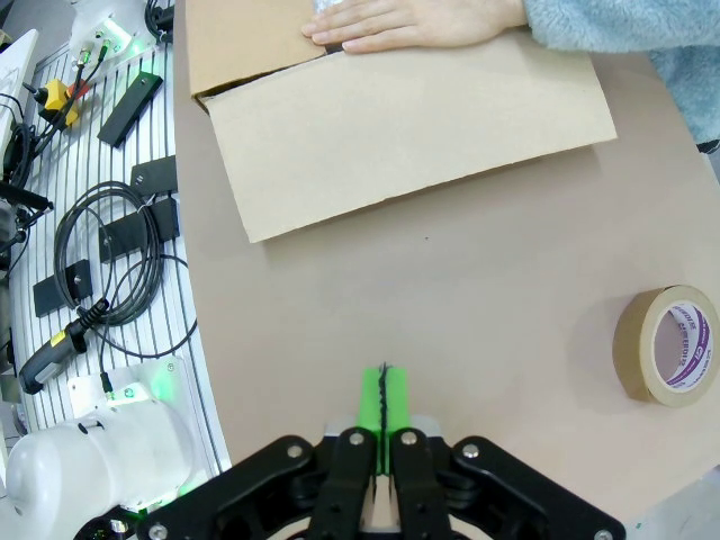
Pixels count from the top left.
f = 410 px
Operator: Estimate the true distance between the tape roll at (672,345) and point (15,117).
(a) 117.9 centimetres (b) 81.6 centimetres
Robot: a
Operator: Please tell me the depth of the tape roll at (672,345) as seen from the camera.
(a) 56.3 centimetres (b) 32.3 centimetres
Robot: b
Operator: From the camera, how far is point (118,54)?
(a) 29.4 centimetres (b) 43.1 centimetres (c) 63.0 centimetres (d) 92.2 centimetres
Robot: c
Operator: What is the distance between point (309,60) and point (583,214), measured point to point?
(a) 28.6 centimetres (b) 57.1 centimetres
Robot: a
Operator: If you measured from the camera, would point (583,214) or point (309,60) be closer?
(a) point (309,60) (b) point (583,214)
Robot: a
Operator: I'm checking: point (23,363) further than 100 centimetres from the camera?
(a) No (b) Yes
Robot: a
